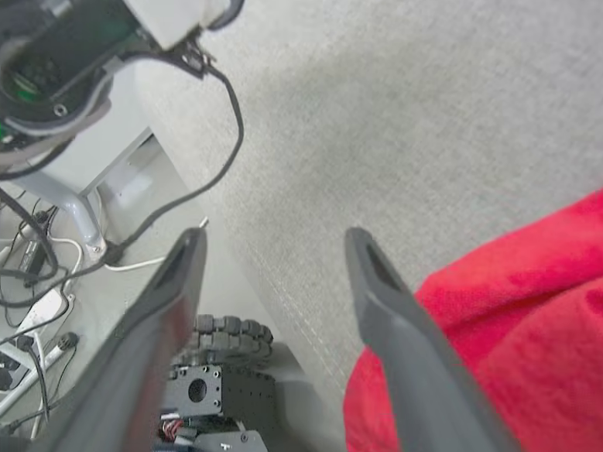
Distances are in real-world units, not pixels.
Prompt: Say how far pixel (108, 196) is from pixel (119, 212).
Response: 9.2 cm

Prompt: Tell me how far it is between pixel (87, 30) and pixel (408, 193).
Response: 15.2 cm

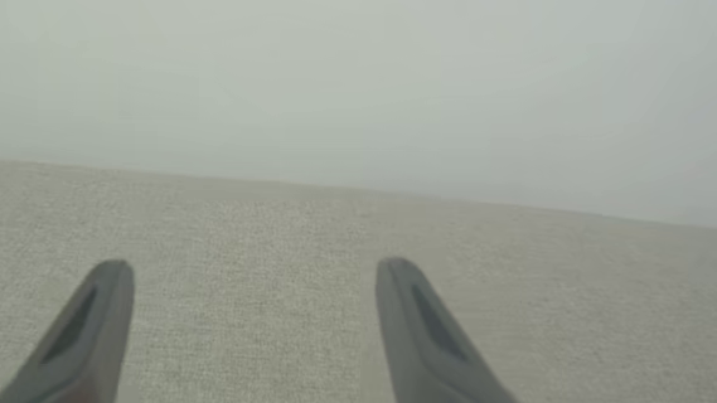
Prompt: Say how far pixel (526, 59) is from pixel (290, 270).
Response: 37.4 cm

Prompt: Tell me how far it is between pixel (280, 331) and pixel (100, 310).
Response: 23.6 cm

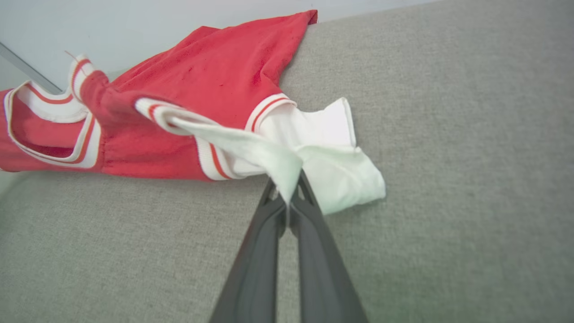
Prompt: Say how far pixel (174, 220) is from pixel (341, 152).
Response: 12.8 cm

Prompt: Tell me how far it is between pixel (140, 194) and pixel (230, 229).
Response: 9.6 cm

